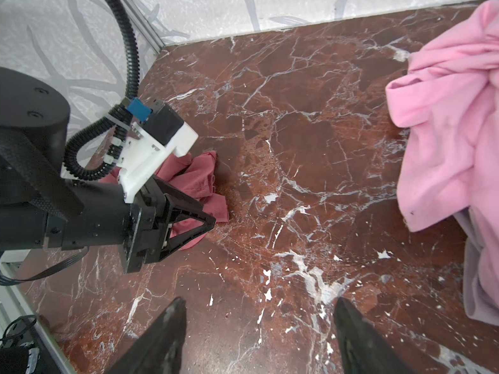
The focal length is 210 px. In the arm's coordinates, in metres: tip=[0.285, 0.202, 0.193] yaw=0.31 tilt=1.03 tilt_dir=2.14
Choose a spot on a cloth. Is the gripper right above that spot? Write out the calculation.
Cloth: at (480, 98)
Spot straight below the gripper: (319, 309)
Gap right in the image: about 0.187 m
Gap up in the image: about 0.165 m
Image right, in the arm's axes = (cos(yaw), sin(yaw)) = (cos(0.31), sin(0.31)) = (0.952, 0.305)
Image up, in the arm's axes = (-sin(yaw), cos(yaw)) = (-0.305, 0.952)
Move = gap right * image right + gap up * image up = 0.187 * (0.952, 0.305) + 0.165 * (-0.305, 0.952) = (0.128, 0.214) m
Goal = tip + move = (0.285, 0.202) + (0.128, 0.214) = (0.413, 0.416) m
Length of the move = sqrt(0.128^2 + 0.214^2) = 0.249 m
Lined up (within 0.02 m)? 0.249 >= 0.02, so no
